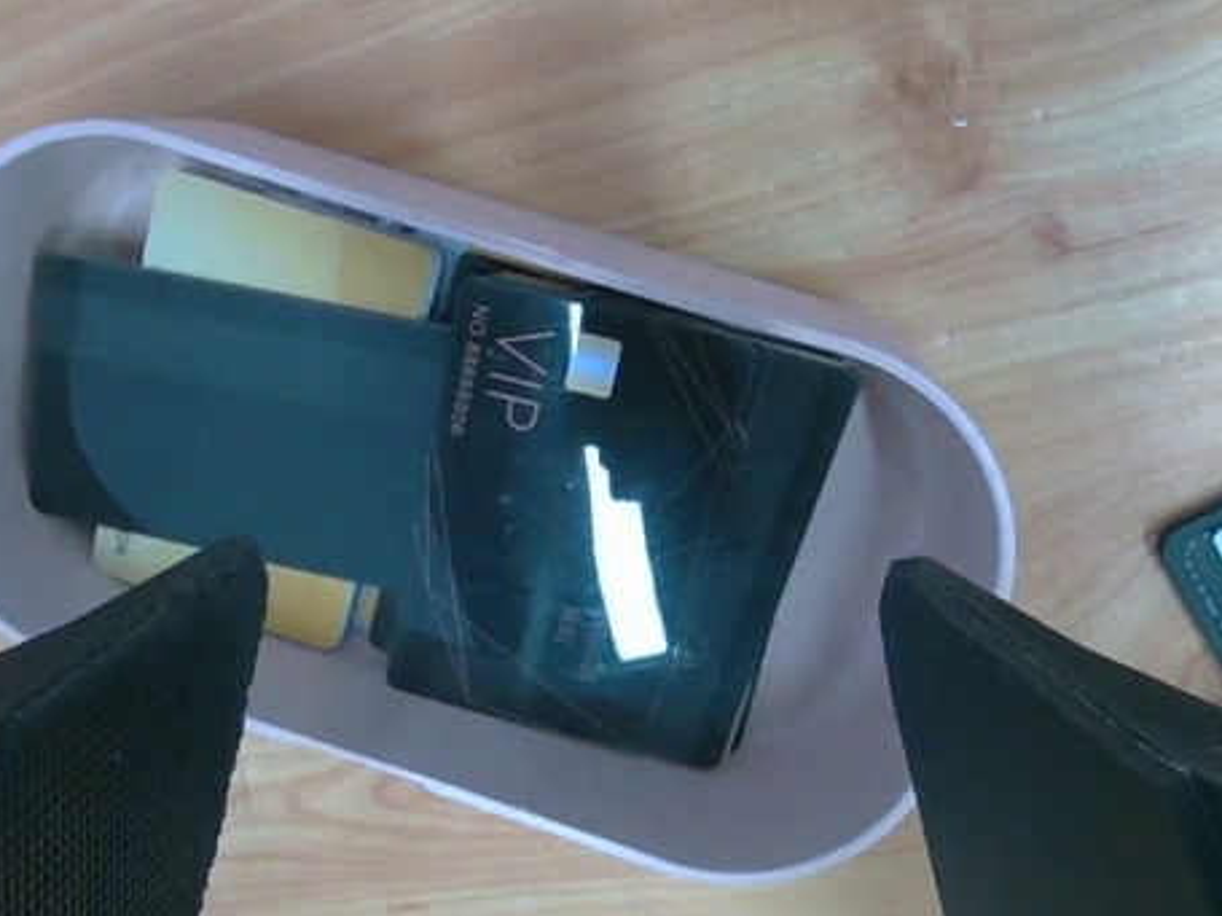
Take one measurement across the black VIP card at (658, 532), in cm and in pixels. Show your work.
True size ≈ 7.0 cm
Edge pixels: (432, 471), (790, 568)
Size in the image = √((790 - 432)² + (568 - 471)²) = 371 px
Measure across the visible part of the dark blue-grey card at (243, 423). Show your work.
True size ≈ 8.4 cm
Edge pixels: (25, 380), (431, 460)
Size in the image = √((431 - 25)² + (460 - 380)²) = 414 px
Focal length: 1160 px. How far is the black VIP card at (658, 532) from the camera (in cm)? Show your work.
Distance = focal length · true size / size in the image = 1160 · 7.0 / 371 = 21.9 cm
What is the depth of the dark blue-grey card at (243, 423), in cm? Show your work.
Distance = focal length · true size / size in the image = 1160 · 8.4 / 414 = 23.5 cm
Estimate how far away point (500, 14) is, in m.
0.214
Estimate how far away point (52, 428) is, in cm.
23.2
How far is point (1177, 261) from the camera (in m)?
0.207
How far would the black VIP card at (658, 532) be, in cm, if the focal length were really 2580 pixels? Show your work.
Distance = focal length · true size / size in the image = 2580 · 7.0 / 371 = 48.7 cm
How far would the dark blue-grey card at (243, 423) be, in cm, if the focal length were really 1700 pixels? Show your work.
Distance = focal length · true size / size in the image = 1700 · 8.4 / 414 = 34.5 cm
